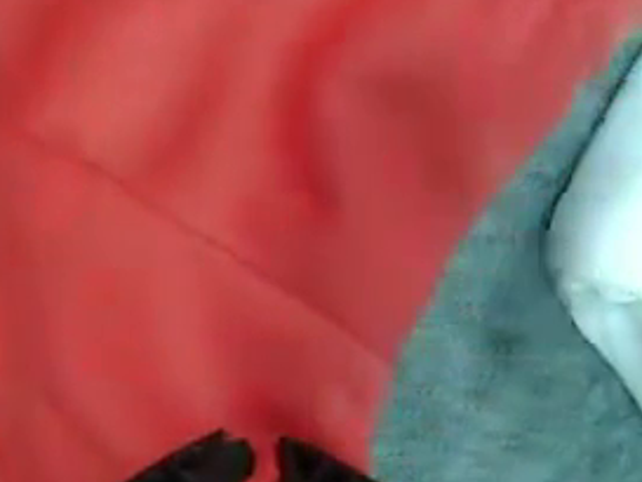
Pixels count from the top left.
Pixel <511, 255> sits 198 mm from the camera.
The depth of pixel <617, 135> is 191 mm.
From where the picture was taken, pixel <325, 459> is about 130 mm away.
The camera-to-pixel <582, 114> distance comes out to 199 mm.
